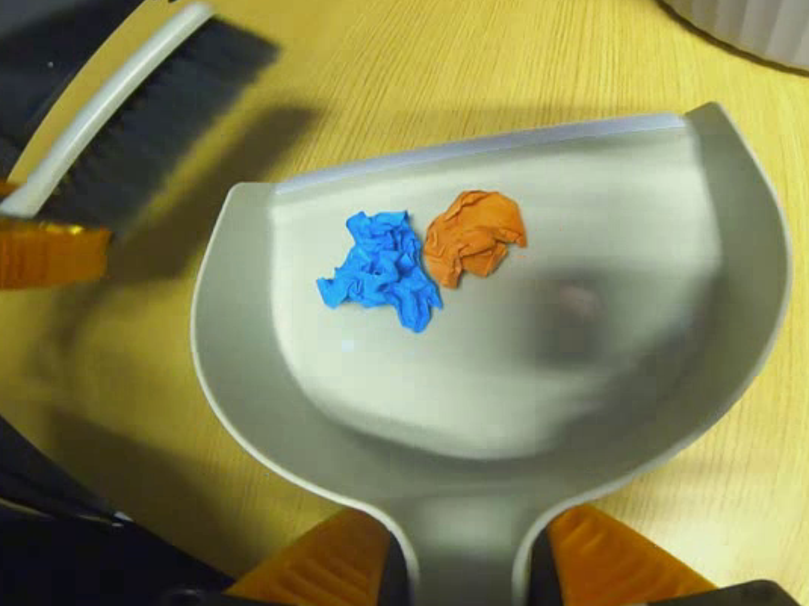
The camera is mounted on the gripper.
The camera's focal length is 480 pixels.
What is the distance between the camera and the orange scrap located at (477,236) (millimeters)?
It's 179 mm away.
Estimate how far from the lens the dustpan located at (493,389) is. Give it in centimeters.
16.2 cm from the camera.
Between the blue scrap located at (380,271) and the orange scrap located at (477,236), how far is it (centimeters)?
Around 4.1 cm, point to point.
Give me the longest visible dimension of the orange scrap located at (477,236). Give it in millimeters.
I'd put the orange scrap located at (477,236) at 45 mm.
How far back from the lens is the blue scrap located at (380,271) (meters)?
0.185 m.
